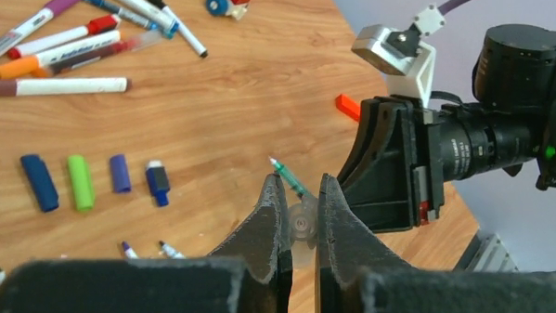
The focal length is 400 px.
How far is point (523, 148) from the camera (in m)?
0.333
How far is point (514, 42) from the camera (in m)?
0.297
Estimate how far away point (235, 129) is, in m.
0.444
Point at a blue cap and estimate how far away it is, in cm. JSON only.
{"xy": [32, 164], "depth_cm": 27.6}
